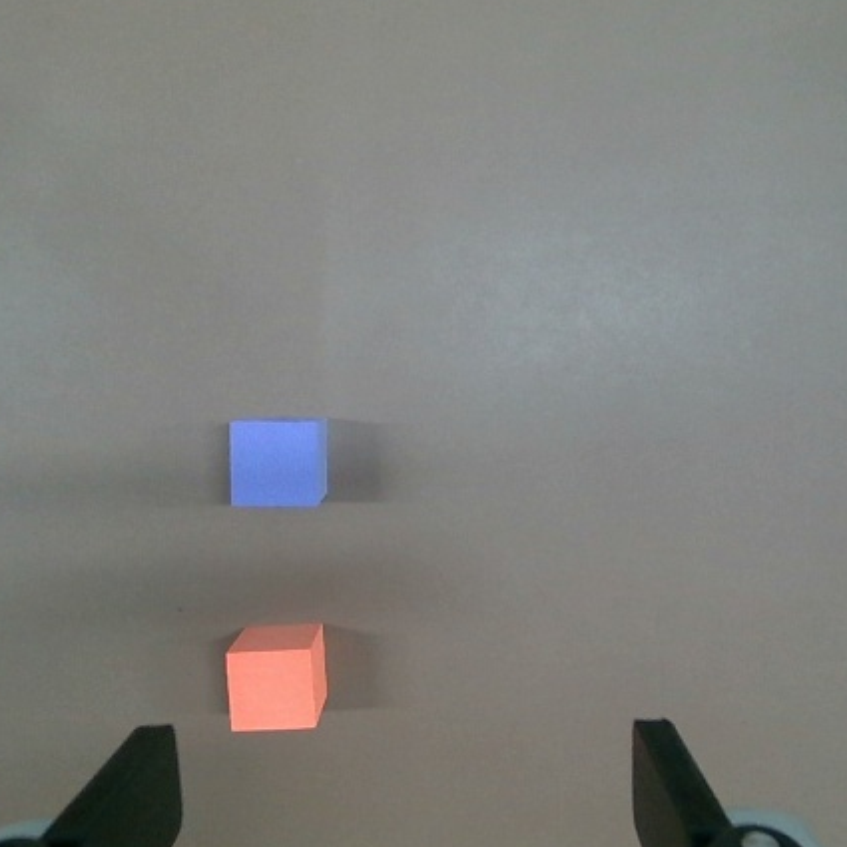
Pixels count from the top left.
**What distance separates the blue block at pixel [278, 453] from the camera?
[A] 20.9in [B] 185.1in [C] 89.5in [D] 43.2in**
[A] 20.9in

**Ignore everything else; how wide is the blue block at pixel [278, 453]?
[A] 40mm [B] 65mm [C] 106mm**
[B] 65mm

